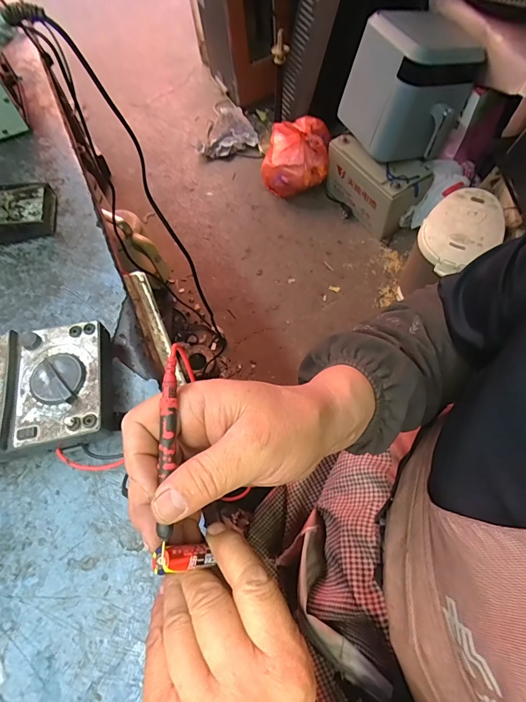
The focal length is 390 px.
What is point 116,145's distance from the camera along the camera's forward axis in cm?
180.2

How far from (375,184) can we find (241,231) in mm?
515

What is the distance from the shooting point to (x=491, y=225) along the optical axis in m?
1.070

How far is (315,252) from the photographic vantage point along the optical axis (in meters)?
1.457

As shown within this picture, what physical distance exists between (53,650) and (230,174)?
1645 mm

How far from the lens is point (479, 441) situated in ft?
0.871

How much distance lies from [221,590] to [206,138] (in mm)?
1850

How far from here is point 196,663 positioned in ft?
0.635

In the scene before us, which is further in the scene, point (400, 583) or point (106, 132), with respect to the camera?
point (106, 132)

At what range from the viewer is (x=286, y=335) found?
1316 mm

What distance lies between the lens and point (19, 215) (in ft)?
1.571

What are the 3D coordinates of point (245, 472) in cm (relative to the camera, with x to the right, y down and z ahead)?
(-0.9, 6.6, 21.5)

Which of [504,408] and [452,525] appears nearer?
[504,408]

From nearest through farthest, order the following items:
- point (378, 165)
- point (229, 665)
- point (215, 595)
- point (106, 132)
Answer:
point (229, 665) < point (215, 595) < point (378, 165) < point (106, 132)

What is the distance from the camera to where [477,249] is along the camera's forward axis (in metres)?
1.044

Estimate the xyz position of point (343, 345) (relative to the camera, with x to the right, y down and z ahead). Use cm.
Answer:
(6.5, -0.4, 31.7)

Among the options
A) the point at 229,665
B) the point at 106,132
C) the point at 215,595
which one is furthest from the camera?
the point at 106,132

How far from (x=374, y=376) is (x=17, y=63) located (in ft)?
2.520

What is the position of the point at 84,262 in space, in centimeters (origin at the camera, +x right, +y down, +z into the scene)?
(-20.3, -10.1, 44.8)

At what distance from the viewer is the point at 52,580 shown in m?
0.313

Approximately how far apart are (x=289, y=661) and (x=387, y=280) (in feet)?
4.365

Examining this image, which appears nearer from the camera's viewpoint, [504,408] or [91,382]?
[504,408]

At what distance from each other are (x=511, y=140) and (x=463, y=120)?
0.191 metres
